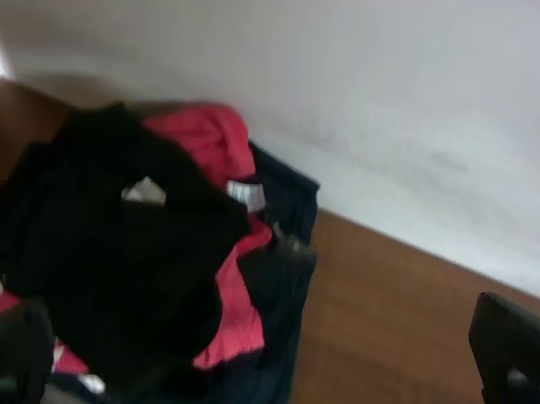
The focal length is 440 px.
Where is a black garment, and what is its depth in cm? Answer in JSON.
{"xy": [118, 259], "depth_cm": 31.7}
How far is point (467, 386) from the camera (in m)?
0.48
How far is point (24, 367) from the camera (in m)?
0.08
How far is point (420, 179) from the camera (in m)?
0.45
